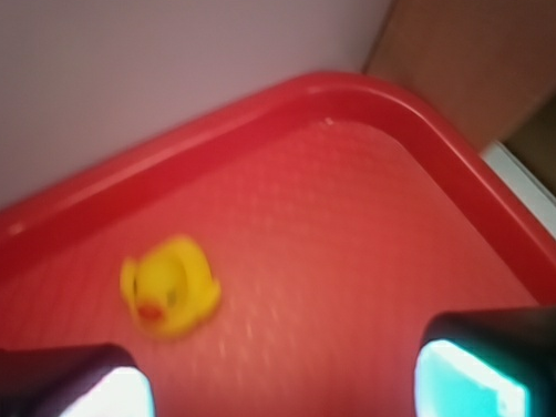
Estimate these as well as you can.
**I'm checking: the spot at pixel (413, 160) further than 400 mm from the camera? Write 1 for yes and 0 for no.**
0

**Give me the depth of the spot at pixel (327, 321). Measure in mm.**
approx. 142 mm

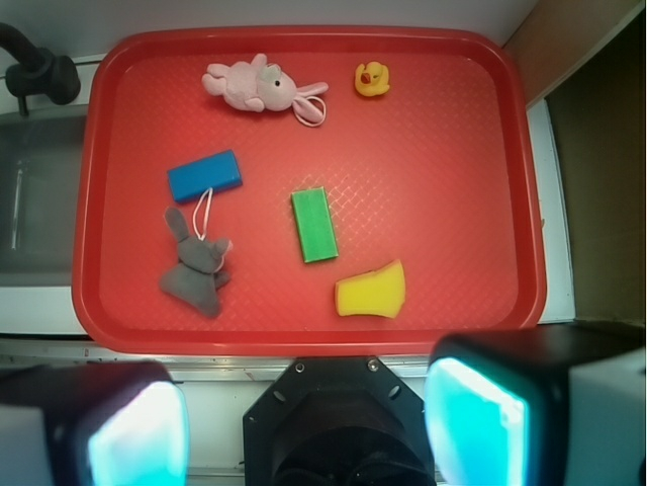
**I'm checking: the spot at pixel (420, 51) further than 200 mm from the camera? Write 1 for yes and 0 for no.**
1

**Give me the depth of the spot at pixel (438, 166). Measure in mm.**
approx. 309 mm

